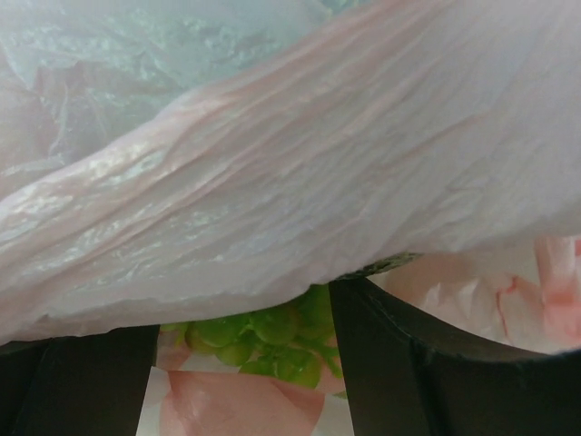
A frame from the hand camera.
closest to cam between the surface at <386, 408> and the surface at <255, 337>? Tell me briefly. The surface at <386, 408>, by the look of it.
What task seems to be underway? Handling or bagging green grapes
How far apart, point to point, are the surface at <158, 262> and the crinkled pink plastic bag near <259, 181>? Tell me briefly. It comes to 2.8 centimetres.
Distance of the crinkled pink plastic bag near <259, 181> from the lens? Tell me briefly. About 8.4 centimetres from the camera.
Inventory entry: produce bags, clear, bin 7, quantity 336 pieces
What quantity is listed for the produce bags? The listed quantity is 336 pieces.
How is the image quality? The image is soft and somewhat blurry, with dim shading in the lower part.
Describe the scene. A crumpled, translucent whitish-pink plastic bag fills the upper part of the view. Below it, two dark gripper fingers sit on either side of some round green fruit that looks like grapes. Pale pink and white crinkled material lies around and beneath them.
